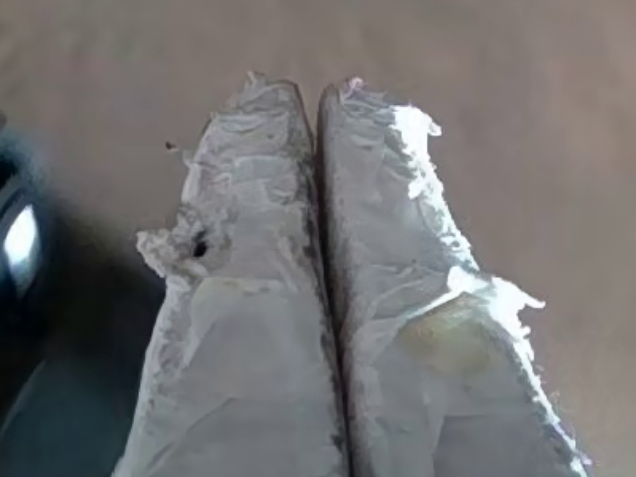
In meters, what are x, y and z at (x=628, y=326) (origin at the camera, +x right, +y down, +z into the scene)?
(0.170, 0.048, 0.591)

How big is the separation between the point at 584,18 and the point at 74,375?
299mm

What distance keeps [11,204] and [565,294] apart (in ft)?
1.051

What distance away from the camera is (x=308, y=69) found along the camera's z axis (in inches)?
21.16

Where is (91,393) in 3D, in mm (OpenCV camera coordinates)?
(-115, 78, 513)

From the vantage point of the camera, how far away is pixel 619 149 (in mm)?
521

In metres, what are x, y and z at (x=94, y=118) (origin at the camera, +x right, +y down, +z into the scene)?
(-0.133, -0.071, 0.597)

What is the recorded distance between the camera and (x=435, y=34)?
1.661ft

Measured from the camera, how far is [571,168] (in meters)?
0.535

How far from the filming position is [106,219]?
64.7 centimetres

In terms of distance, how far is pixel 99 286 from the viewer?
69.4 centimetres

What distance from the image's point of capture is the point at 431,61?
0.516 metres

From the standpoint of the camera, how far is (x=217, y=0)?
525 mm

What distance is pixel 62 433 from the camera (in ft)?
1.606
